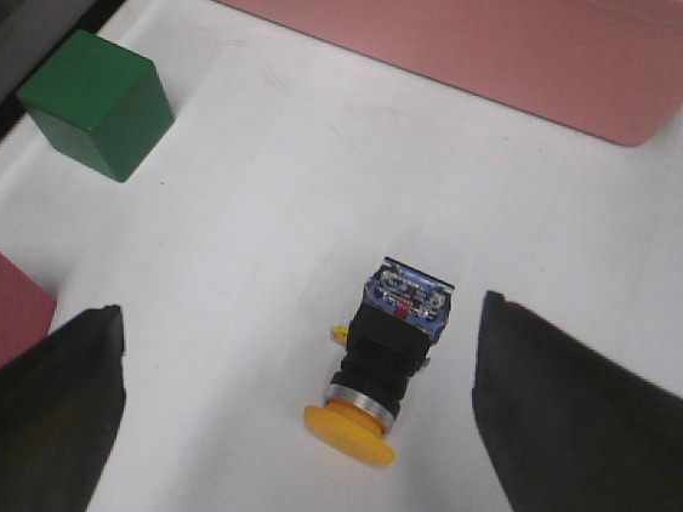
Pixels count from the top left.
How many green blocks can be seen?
One
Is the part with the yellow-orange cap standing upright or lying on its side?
Lying on its side
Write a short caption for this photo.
A push button with a yellow-orange cap rests on a white surface near some coloured blocks.
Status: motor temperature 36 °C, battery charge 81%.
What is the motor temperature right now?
The motor temperature is 36 °C.
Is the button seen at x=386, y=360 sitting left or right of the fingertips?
right
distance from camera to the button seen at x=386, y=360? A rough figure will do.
23cm
